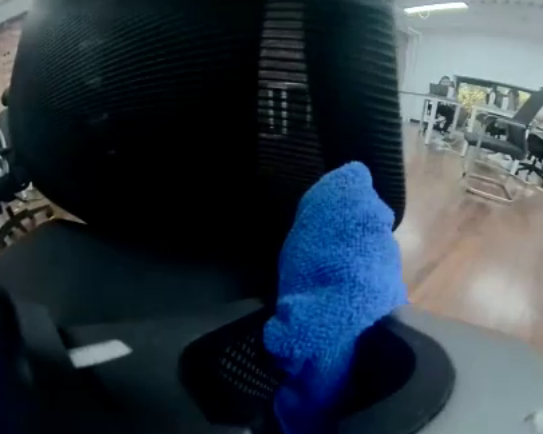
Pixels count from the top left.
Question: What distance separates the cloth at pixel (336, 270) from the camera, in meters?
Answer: 0.077 m

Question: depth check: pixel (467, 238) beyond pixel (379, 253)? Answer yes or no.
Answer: Yes

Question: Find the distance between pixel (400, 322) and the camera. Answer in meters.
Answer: 0.062 m

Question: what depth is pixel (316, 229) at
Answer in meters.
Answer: 0.085 m

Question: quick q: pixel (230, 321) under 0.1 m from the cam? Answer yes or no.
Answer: Yes

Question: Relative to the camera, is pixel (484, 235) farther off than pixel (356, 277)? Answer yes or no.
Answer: Yes

